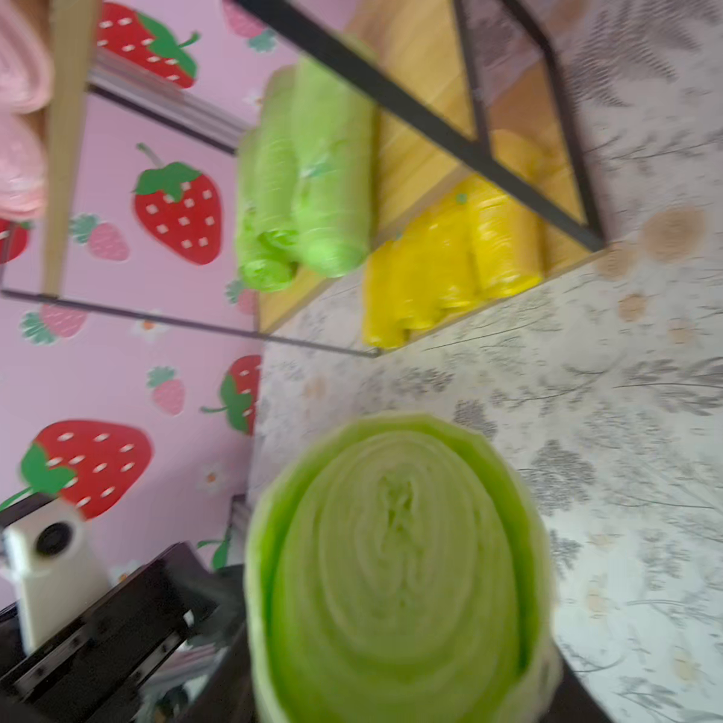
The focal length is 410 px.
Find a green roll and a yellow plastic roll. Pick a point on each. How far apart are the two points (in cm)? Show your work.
Green roll: pixel (333, 111), depth ~ 25.7 cm
Yellow plastic roll: pixel (506, 227), depth ~ 34.8 cm
Gap across the image ~ 14.2 cm
Depth gap = 34.8 - 25.7 = 9.1 cm
Distance = sqrt(gap across the image**2 + depth gap**2) = sqrt(14.2**2 + 9.1**2) = 16.9 cm
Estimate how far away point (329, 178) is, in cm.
25.1
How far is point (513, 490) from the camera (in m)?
0.075
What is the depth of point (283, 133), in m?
0.309
